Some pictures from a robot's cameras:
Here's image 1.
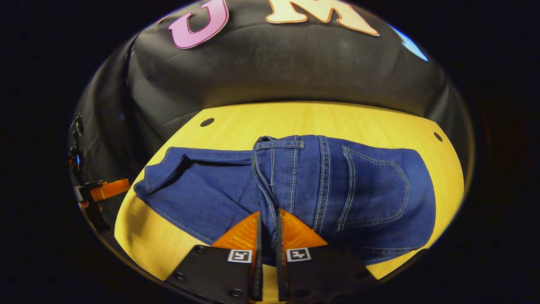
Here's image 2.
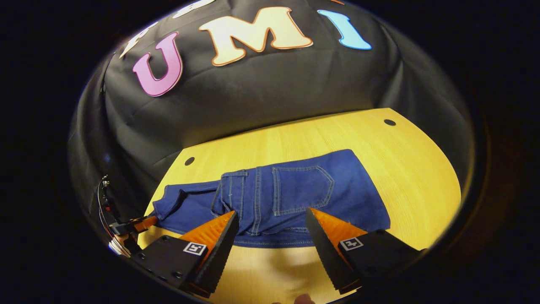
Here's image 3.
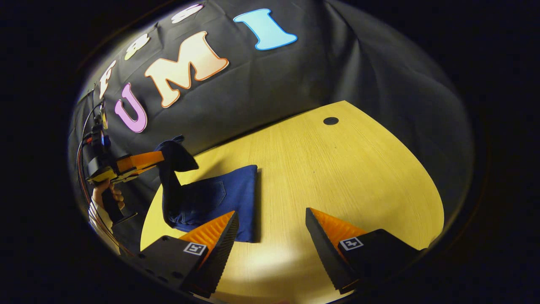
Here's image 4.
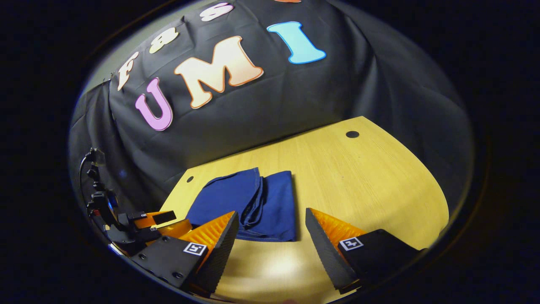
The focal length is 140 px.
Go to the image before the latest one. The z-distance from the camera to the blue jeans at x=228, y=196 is 32.2 centimetres.
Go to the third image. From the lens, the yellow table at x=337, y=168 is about 28.4 centimetres away.
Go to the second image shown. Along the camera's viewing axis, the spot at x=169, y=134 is 53.0 centimetres out.
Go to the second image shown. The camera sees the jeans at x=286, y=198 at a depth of 24.8 centimetres.
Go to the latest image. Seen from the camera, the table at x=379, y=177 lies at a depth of 26.6 centimetres.
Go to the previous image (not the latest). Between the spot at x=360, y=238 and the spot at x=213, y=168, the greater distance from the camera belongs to the spot at x=213, y=168.
